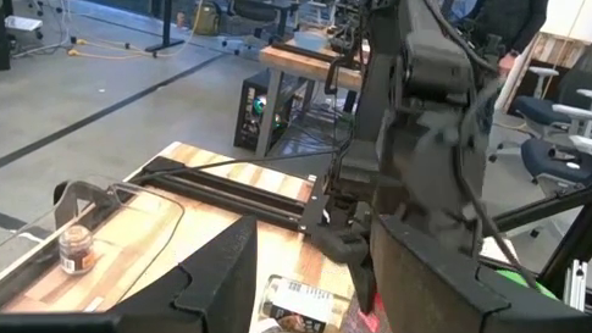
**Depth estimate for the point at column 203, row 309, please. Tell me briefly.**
Depth: 0.06 m.

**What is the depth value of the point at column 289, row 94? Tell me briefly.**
About 2.78 m from the camera.

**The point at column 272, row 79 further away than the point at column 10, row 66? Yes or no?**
No.

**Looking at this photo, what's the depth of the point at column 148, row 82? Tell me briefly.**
3.69 m.

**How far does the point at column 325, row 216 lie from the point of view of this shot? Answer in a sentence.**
It's roughly 0.72 m from the lens.

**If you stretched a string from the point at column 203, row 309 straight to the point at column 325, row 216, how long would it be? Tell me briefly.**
Best guess: 0.67 m.

